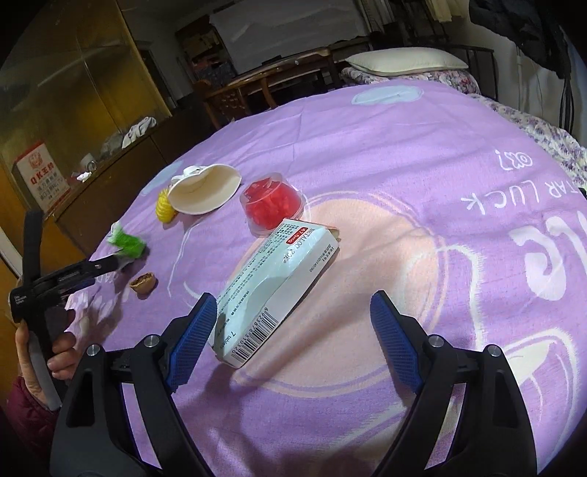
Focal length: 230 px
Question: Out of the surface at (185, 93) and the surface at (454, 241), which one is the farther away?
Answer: the surface at (185, 93)

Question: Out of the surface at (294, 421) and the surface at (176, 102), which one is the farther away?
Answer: the surface at (176, 102)

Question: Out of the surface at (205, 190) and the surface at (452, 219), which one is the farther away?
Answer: the surface at (205, 190)

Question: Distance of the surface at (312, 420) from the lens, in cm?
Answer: approximately 8.2cm

